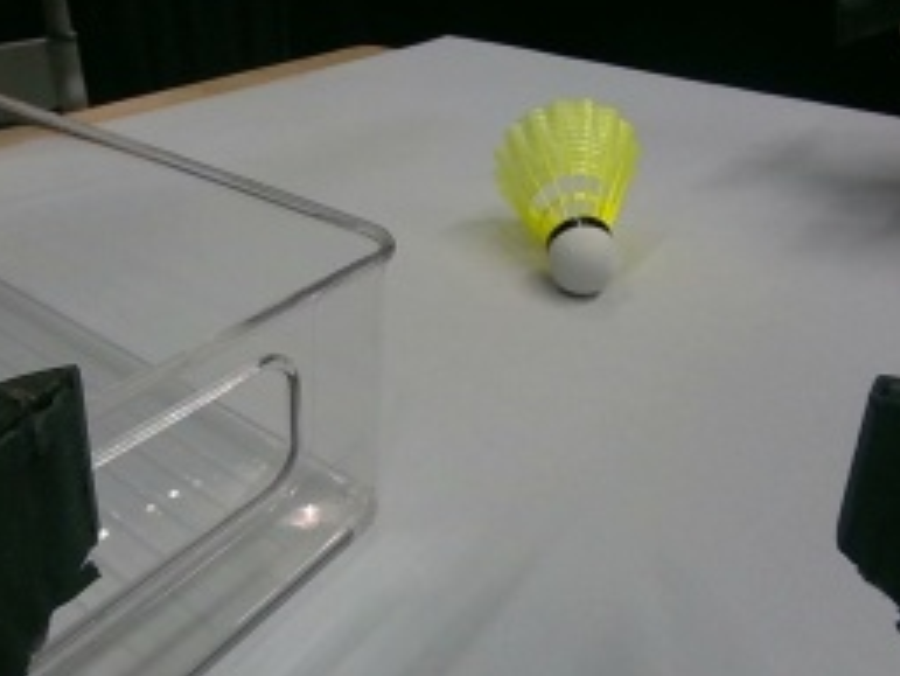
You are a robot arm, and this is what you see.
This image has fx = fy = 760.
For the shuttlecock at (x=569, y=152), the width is 5.4 centimetres.
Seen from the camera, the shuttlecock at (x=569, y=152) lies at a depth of 31.3 centimetres.
